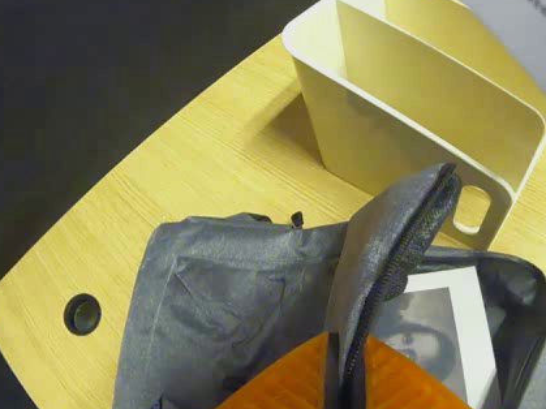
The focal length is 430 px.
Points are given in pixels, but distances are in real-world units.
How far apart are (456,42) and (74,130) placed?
0.448 m

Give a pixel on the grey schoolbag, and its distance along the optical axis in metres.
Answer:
[233,304], 0.390 metres

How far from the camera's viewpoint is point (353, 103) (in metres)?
0.323

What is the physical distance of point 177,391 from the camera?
34.9 centimetres

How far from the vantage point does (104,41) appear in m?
0.385

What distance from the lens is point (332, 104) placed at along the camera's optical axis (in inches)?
13.77

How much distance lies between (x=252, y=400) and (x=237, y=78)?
0.551 metres

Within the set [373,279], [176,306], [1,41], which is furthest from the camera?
[176,306]

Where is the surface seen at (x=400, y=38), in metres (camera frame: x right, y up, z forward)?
(0.113, 0.171, 0.336)

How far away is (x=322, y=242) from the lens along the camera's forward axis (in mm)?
413

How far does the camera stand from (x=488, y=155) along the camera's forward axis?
0.384 metres

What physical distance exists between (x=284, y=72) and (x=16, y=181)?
0.399 m

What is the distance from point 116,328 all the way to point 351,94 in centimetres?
36.9

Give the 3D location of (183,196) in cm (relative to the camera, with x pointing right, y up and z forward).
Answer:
(-11.0, 1.0, 49.9)

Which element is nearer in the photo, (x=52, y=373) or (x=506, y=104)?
(x=506, y=104)

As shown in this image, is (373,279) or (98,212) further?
(98,212)

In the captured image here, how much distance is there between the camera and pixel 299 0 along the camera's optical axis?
585 millimetres

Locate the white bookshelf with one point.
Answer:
(415,108)

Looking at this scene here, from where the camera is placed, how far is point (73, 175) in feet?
1.587
